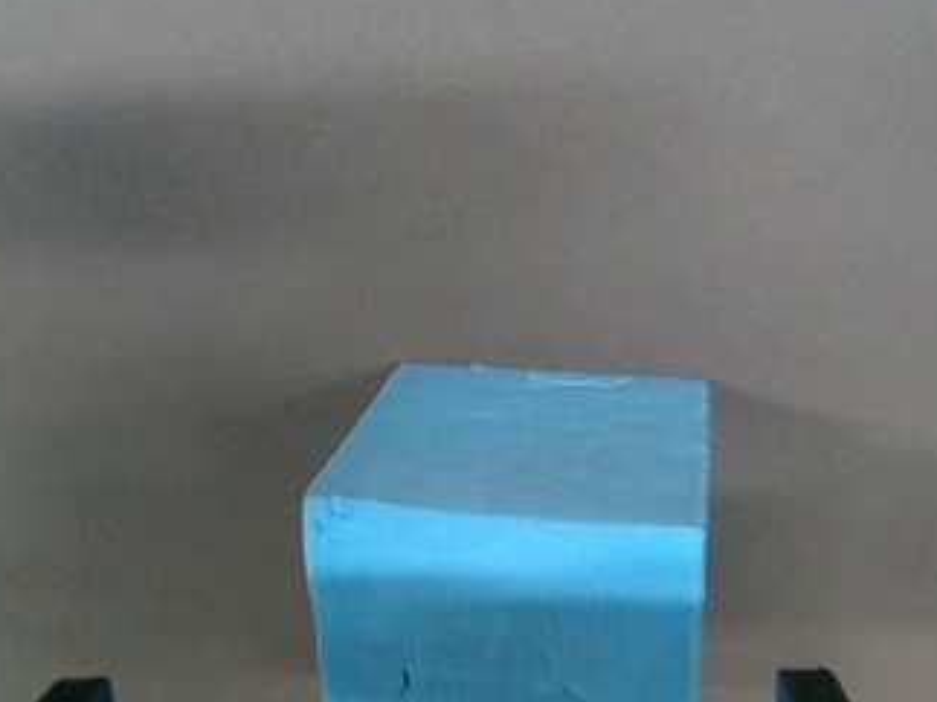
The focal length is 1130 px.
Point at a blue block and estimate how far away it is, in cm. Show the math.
Position in the image: (506, 520)
Opposite edges: (315, 598), (701, 616)
Size in pixels = sqrt((701 - 315)^2 + (616 - 598)^2) = 386 px
Real size ≈ 5.5 cm
Distance from the camera = focal length * real size / size in pixels = 1130 * 5.5 / 386 = 16.1 cm
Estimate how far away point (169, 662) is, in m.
0.25
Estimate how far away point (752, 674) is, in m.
0.23
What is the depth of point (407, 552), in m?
0.16
